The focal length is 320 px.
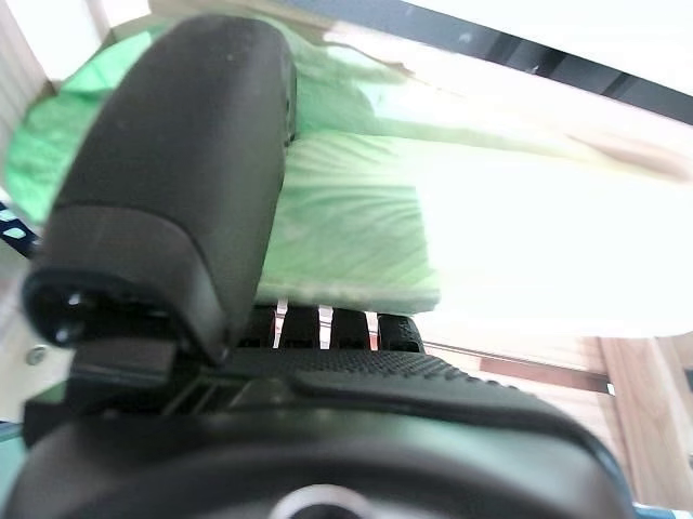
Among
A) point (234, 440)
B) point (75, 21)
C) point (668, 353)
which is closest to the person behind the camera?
point (234, 440)

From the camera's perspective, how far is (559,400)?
0.20 metres

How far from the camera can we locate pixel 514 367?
0.697ft

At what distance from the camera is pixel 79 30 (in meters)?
0.11

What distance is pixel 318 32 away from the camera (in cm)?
11.8

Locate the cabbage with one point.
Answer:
(357, 216)

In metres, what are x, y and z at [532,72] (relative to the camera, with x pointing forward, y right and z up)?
(0.123, 0.081, 0.071)

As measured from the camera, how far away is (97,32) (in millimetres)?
114

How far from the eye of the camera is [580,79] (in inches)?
4.86

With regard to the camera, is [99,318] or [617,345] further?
[617,345]

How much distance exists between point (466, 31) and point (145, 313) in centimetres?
13.3

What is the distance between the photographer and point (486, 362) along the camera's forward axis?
8.37 inches

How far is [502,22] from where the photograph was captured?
0.357 feet

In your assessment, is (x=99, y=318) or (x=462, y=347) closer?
(x=99, y=318)

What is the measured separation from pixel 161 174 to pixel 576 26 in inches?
5.49

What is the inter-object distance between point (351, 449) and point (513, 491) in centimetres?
2.3

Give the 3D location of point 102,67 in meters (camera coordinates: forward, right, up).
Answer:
(0.119, -0.079, 0.070)

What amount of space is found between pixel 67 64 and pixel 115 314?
0.360 ft
